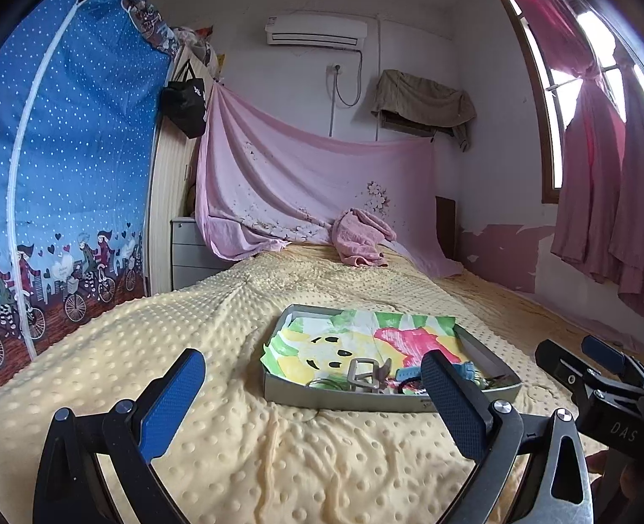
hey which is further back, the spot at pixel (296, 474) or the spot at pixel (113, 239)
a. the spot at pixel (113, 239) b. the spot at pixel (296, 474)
a
